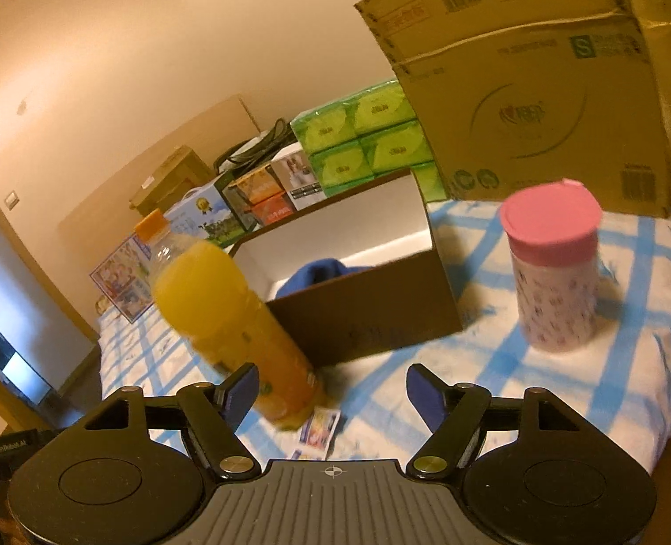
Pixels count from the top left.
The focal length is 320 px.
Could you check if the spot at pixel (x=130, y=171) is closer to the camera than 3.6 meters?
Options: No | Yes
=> Yes
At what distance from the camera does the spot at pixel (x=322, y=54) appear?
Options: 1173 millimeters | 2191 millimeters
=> 1173 millimeters
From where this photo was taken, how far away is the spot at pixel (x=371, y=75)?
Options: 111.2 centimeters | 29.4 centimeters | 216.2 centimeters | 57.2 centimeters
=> 111.2 centimeters
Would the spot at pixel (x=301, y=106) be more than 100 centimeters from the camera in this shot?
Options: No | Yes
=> Yes
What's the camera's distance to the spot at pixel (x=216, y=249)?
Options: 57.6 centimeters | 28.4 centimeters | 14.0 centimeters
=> 28.4 centimeters
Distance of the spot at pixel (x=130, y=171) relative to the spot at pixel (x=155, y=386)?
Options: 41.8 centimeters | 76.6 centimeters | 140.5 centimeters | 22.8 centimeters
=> 140.5 centimeters
